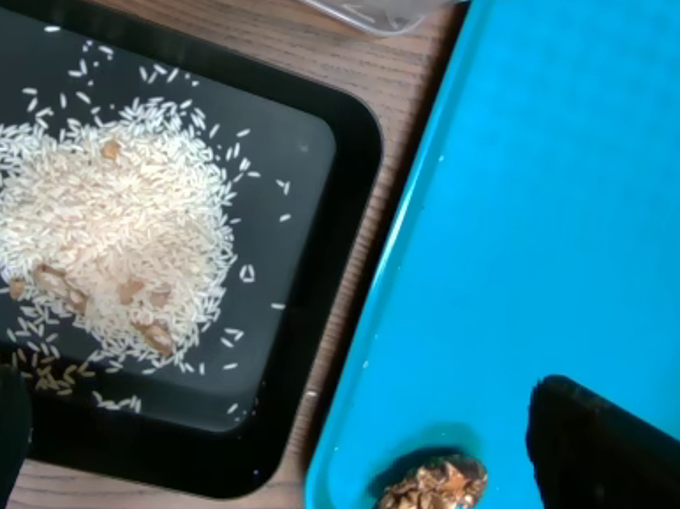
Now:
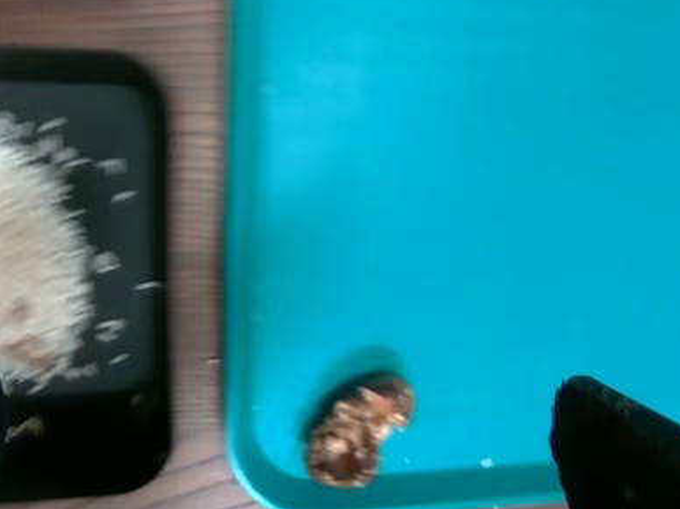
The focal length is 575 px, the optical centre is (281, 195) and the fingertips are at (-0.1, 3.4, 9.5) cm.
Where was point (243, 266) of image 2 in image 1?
[372, 314]
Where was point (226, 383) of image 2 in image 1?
[324, 418]
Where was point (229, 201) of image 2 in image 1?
[381, 252]
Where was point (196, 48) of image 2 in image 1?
[392, 103]
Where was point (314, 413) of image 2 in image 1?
[388, 471]
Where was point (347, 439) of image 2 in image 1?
[419, 505]
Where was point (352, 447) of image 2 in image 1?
out of view
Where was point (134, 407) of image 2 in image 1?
[229, 415]
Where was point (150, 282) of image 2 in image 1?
[282, 304]
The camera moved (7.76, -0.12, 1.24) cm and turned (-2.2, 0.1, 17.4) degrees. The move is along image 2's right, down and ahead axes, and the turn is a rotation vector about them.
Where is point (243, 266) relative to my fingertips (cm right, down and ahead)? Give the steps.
In image 1: (372, 314)
Lens distortion: small
Corrected for the turn = (372, 314) rotated by (2.2, -0.1, -17.4) degrees = (398, 259)
Disparity in x = 398 - 243 = 155 px
Pixels from centre = 398 - 281 = 117 px
Depth = (focal length * move right - pixels from centre * move ahead) / disparity = (575 * 7.76 - 117 * 1.24) / 155 = (4462 - 145.08) / 155 = 4316.92 / 155 = 27.9 cm
Right of the camera = (x - centre x) * depth / focal length = (243 - 281) * 27.9 / 575 = -1.8 cm
Down from the camera = (y - centre y) * depth / focal length = (266 - 195) * 27.9 / 575 = 3.4 cm
From the fingertips = (right, down, depth) - fingertips = (-1.8, 3.4, 27.9) - (-0.1, 3.4, 9.5) = (-1.7, 0.0, 18.4) cm
If I closed now, would that point be between the fingertips? no
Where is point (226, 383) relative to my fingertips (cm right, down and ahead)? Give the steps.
In image 1: (324, 418)
Lens distortion: small
Corrected for the turn = (324, 418) rotated by (2.2, -0.1, -17.4) degrees = (383, 371)
Disparity in x = 383 - 226 = 157 px
Pixels from centre = 383 - 281 = 102 px
Depth = (focal length * move right - pixels from centre * move ahead) / disparity = (575 * 7.76 - 102 * 1.24) / 157 = (4462 - 126.48) / 157 = 4335.52 / 157 = 27.6 cm
Right of the camera = (x - centre x) * depth / focal length = (226 - 281) * 27.6 / 575 = -2.6 cm
Down from the camera = (y - centre y) * depth / focal length = (383 - 195) * 27.6 / 575 = 9.0 cm
From the fingertips = (right, down, depth) - fingertips = (-2.6, 9.0, 27.6) - (-0.1, 3.4, 9.5) = (-2.5, 5.6, 18.1) cm
If I closed now, would that point be between the fingertips? no
